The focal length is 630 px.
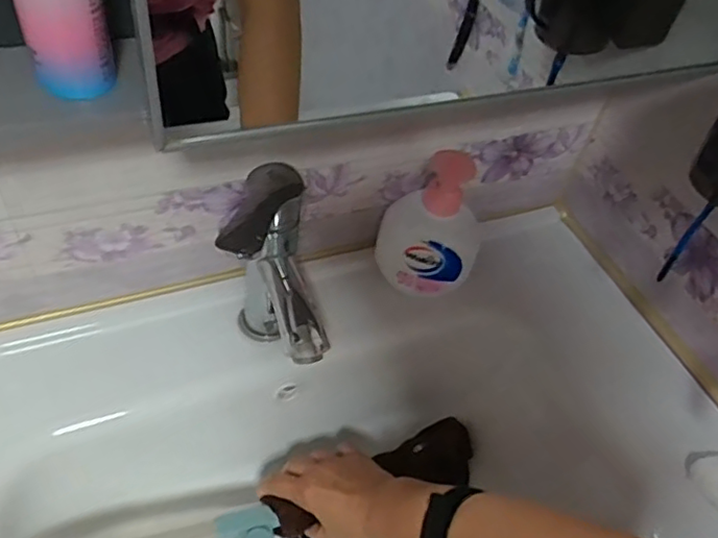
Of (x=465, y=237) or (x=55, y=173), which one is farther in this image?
(x=465, y=237)

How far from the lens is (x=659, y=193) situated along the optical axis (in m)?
0.69

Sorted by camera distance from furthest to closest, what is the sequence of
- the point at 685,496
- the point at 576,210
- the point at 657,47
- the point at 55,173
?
1. the point at 576,210
2. the point at 657,47
3. the point at 685,496
4. the point at 55,173

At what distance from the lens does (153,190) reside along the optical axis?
0.55 metres

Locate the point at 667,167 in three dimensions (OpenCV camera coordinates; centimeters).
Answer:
(33.8, -11.1, 67.9)

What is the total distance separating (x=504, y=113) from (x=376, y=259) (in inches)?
8.07

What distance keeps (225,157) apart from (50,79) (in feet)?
0.66

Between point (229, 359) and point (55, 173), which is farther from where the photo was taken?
point (229, 359)

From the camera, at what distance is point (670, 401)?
0.65 meters

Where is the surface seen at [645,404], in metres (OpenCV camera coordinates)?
(0.299, 0.141, 0.645)

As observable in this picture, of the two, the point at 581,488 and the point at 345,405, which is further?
the point at 345,405

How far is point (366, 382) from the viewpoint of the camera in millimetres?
713

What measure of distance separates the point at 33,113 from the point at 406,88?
0.84m

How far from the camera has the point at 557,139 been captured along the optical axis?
74.4cm

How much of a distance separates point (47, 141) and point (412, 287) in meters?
0.36

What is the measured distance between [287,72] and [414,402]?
0.40m

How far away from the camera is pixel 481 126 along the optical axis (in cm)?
67.0

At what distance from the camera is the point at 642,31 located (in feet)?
2.10

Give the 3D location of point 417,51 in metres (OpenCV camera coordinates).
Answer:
(0.106, -0.384, 1.118)

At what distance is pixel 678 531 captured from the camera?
0.59 m

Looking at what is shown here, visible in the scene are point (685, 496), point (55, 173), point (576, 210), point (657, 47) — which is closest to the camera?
point (55, 173)

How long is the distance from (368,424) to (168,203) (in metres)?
0.33

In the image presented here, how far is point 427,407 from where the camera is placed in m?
0.71
